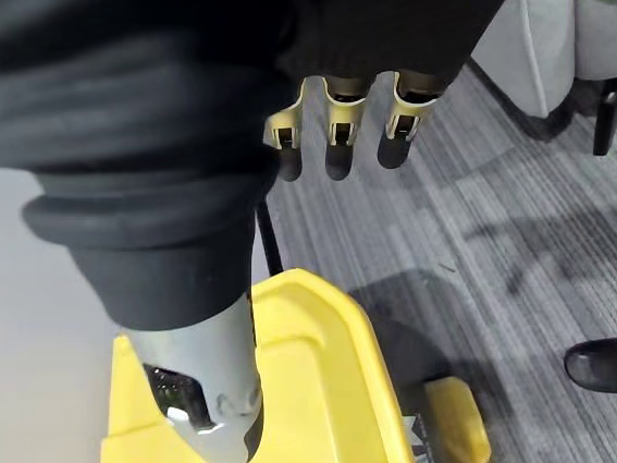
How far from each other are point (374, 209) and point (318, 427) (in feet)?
1.892

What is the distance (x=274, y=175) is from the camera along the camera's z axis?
0.195ft

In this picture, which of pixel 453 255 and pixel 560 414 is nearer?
pixel 560 414

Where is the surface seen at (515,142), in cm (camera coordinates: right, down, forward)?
(36.6, -15.8, 61.6)

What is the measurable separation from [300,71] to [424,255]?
62.7cm

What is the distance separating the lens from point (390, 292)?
0.664 meters

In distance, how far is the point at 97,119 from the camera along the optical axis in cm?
4.0

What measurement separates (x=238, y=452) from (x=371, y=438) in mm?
166

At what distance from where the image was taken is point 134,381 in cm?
33.5

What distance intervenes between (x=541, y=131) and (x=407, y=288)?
1.154ft

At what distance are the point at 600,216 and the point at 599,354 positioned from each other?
202 mm

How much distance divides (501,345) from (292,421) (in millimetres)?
448

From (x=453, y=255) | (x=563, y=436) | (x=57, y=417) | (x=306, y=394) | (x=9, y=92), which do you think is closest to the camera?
(x=9, y=92)

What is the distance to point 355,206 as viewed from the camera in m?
0.771

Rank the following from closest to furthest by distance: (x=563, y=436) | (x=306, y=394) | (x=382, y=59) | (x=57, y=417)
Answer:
1. (x=382, y=59)
2. (x=306, y=394)
3. (x=57, y=417)
4. (x=563, y=436)

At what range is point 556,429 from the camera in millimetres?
465

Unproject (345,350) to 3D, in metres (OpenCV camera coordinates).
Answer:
(0.026, 0.083, 0.229)

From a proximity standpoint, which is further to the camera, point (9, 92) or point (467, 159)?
point (467, 159)

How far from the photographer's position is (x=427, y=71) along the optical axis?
3.75 inches

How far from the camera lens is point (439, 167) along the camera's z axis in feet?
2.248

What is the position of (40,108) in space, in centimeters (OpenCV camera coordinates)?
(-3.4, -1.6, 4.0)

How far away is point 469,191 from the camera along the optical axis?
63.9cm

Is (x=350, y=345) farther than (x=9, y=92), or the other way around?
(x=350, y=345)
